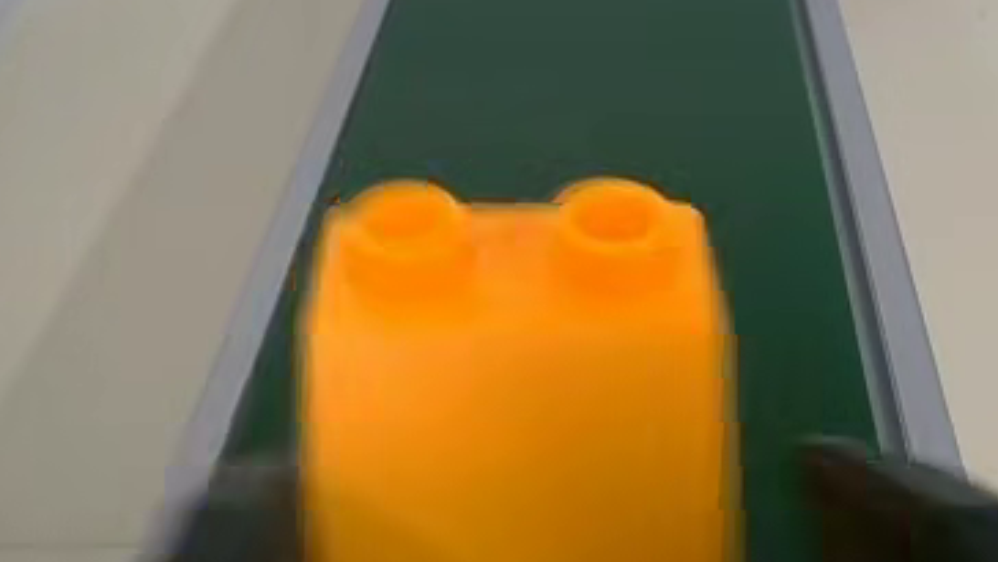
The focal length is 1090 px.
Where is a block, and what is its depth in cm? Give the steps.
Location: (525, 546)
Edges: (304, 557), (735, 552)
Size in pixels = √((735 - 304)² + (557 - 552)²) = 431 px
True size ≈ 3.6 cm
Distance from the camera = focal length · true size / size in pixels = 1090 · 3.6 / 431 = 9.1 cm
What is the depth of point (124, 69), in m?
0.356
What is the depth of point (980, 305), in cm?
24.8
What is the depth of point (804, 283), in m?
0.141
